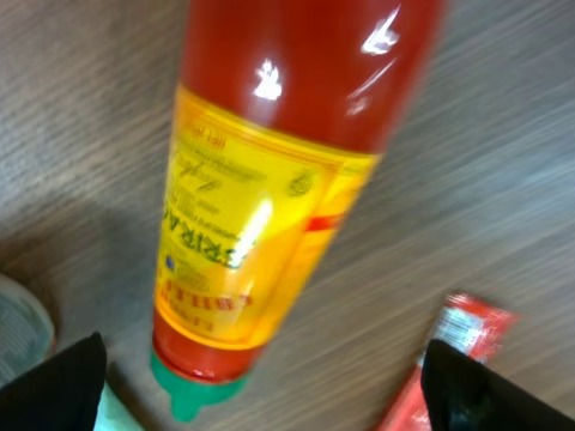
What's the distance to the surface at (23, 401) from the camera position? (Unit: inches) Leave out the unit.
2.4
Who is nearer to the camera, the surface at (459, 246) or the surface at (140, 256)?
surface at (140, 256)
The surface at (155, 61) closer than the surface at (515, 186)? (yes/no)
yes
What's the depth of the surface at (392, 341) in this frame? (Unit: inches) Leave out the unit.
7.7
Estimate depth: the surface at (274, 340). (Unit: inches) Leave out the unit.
7.1
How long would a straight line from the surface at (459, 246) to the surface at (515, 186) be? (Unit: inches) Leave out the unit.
1.4
